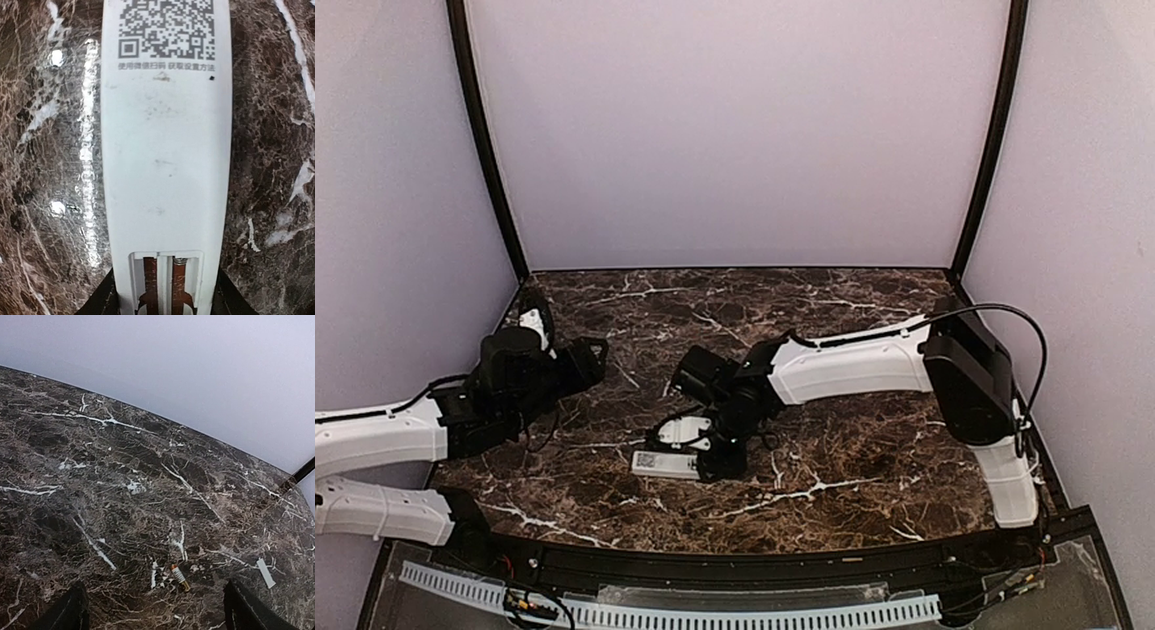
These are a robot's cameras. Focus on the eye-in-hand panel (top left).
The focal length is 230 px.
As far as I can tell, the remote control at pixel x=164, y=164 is 0.061 metres from the camera.
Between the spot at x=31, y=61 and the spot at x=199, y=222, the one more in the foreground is the spot at x=199, y=222.
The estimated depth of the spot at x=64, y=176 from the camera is 0.094 metres.
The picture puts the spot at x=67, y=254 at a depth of 0.098 metres.
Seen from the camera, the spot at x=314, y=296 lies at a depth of 0.092 metres.
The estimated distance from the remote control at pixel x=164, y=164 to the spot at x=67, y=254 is 0.075 metres.
